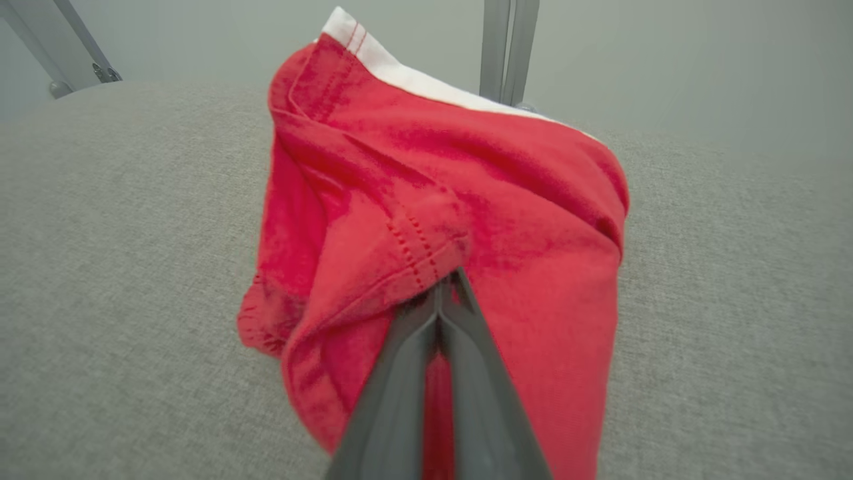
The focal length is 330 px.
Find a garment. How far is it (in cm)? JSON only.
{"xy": [430, 181], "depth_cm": 10.6}
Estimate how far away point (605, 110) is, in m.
0.519
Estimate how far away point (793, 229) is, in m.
0.173
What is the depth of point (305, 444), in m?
0.112
